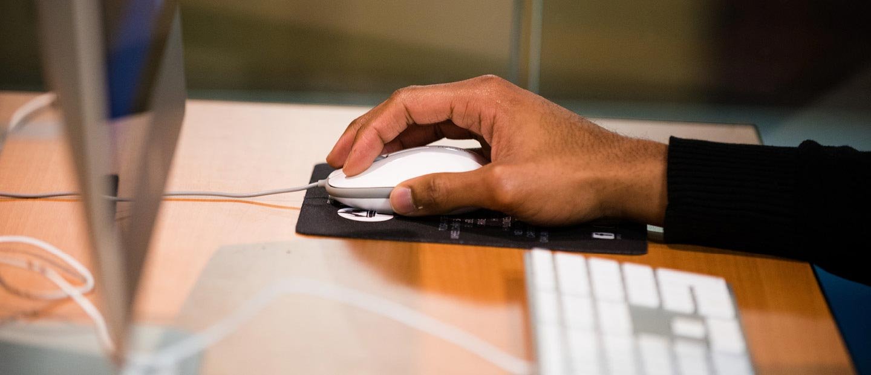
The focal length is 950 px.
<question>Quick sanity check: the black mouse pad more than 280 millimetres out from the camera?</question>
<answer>yes</answer>
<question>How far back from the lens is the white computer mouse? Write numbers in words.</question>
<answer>five hundred eighty-five millimetres</answer>
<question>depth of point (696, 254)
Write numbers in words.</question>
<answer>five hundred sixty-one millimetres</answer>
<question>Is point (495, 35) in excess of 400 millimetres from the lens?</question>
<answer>yes</answer>
